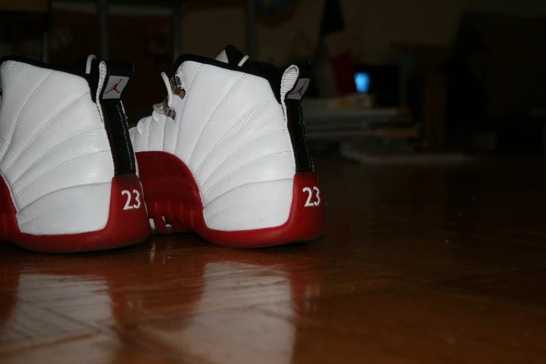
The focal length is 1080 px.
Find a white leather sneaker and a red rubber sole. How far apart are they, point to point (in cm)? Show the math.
White leather sneaker: at (230, 153), depth ≈ 89.7 cm
Red rubber sole: at (189, 206), depth ≈ 92.6 cm
Offset in the image plane ≈ 5.7 cm
Depth offset = 92.6 - 89.7 = 2.9 cm
Distance = sqrt(offset in the image plane^2 + depth offset^2) = sqrt(5.7^2 + 2.9^2) = 6.4 cm
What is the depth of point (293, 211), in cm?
88.3
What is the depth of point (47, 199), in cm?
88.2
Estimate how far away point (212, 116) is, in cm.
90.7
